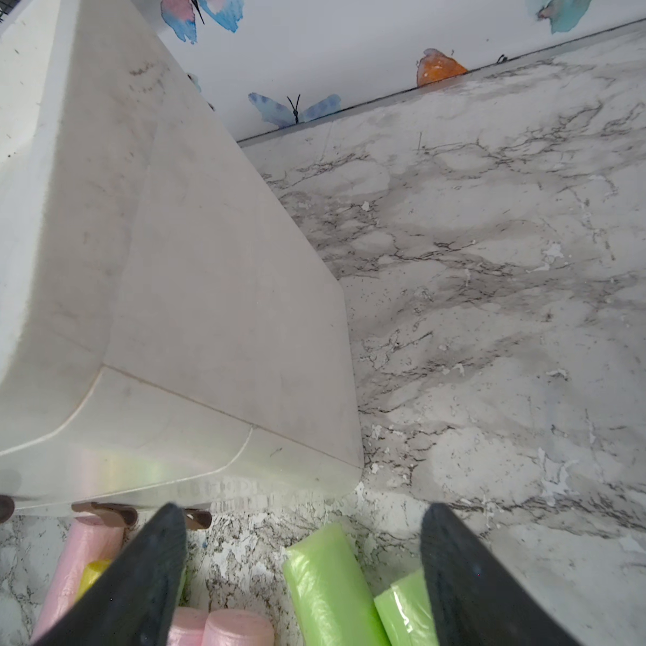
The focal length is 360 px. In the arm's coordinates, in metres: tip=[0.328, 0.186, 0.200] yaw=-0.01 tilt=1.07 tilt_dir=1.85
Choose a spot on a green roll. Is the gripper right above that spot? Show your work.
Green roll: pixel (334, 606)
Going straight down, the gripper lands at: (430, 544)
Gap right in the picture ≈ -0.054 m
Gap up in the picture ≈ -0.031 m
Picture right, in the arm's axes = (cos(yaw), sin(yaw)) = (cos(-0.01), sin(-0.01)) = (1.000, -0.010)
Picture up, in the arm's axes = (-sin(yaw), cos(yaw)) = (0.010, 1.000)
Move = gap right × picture right + gap up × picture up = -0.054 × (1.000, -0.010) + (-0.031) × (0.010, 1.000) = (-0.054, -0.030) m
New position = tip + move = (0.328, 0.186) + (-0.054, -0.030) = (0.274, 0.156) m
Distance to move = √((-0.054)² + (-0.030)²) = 0.062 m
Lined up (within 0.02 m)? 0.062 ≥ 0.02, so no
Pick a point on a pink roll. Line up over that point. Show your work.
Pink roll: pixel (93, 541)
Going straight down, the gripper lands at: (430, 544)
Gap right in the picture ≈ -0.303 m
Gap up in the picture ≈ 0.002 m
Picture right, in the arm's axes = (cos(yaw), sin(yaw)) = (cos(-0.01), sin(-0.01)) = (1.000, -0.010)
Picture up, in the arm's axes = (-sin(yaw), cos(yaw)) = (0.010, 1.000)
Move = gap right × picture right + gap up × picture up = -0.303 × (1.000, -0.010) + 0.002 × (0.010, 1.000) = (-0.303, 0.005) m
New position = tip + move = (0.328, 0.186) + (-0.303, 0.005) = (0.025, 0.191) m
Distance to move = √((-0.303)² + 0.005²) = 0.303 m
Lined up before moving (within 0.02 m)? 0.303 ≥ 0.02, so no
